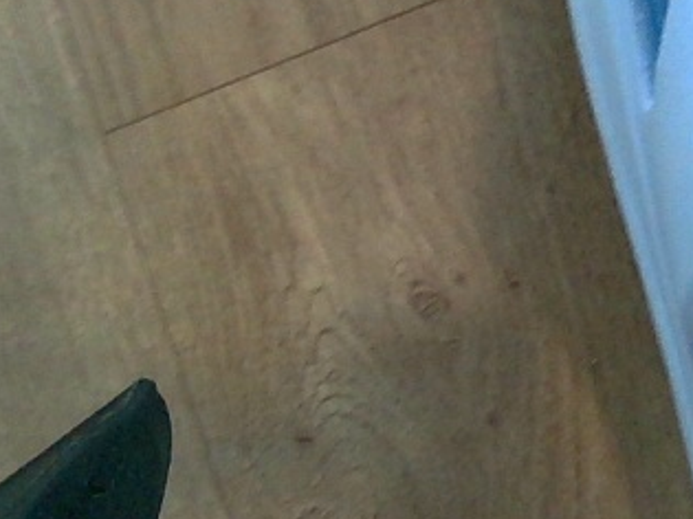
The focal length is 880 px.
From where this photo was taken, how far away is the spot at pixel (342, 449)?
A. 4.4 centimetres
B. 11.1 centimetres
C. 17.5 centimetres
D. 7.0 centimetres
C
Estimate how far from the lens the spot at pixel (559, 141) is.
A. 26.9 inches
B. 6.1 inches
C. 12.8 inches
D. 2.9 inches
B
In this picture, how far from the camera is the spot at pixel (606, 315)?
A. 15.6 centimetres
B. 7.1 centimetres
A
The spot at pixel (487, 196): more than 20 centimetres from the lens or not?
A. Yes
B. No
B
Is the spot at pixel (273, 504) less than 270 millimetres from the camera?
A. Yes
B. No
A
